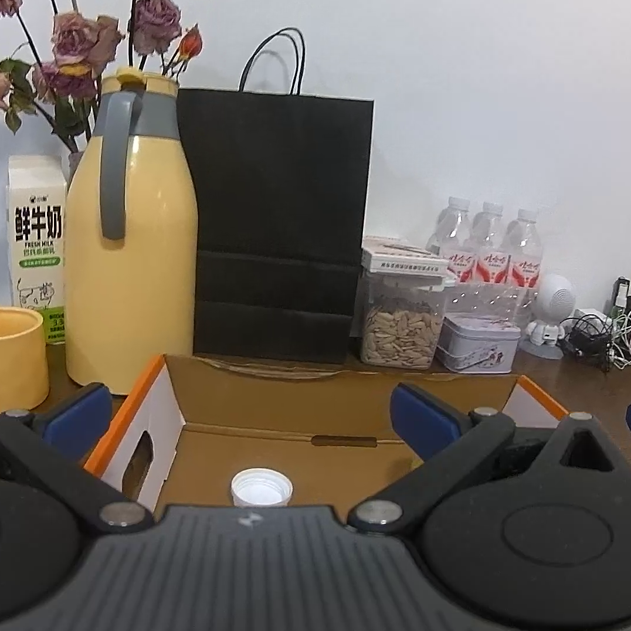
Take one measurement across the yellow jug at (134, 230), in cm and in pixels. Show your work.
Real span ≈ 12.9 cm
Opposite edges: (65, 228), (196, 233)
Span in pixels = √((196 − 65)² + (233 − 228)²) = 131 px
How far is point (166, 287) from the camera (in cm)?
41.0
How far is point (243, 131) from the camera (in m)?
0.510
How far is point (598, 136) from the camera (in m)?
0.575
